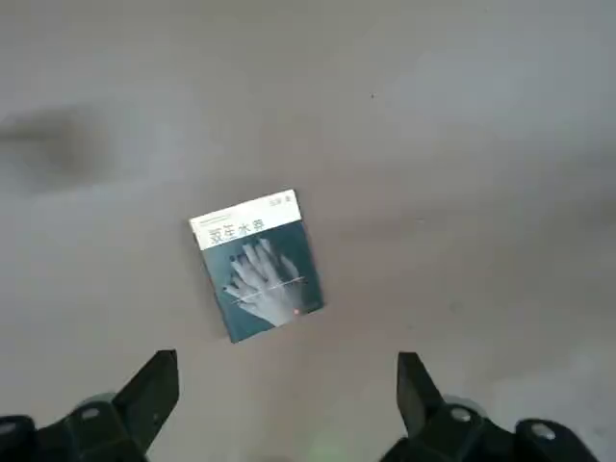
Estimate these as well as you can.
how far left-right is the book relative to the hand
I need it in centimeters. Answer in JSON. Positive means right.
Answer: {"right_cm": -8.7}
find the forward offset of the book from the fingertips along the approach axis
I need it in centimeters. Answer in JSON.
Answer: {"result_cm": 43.2}
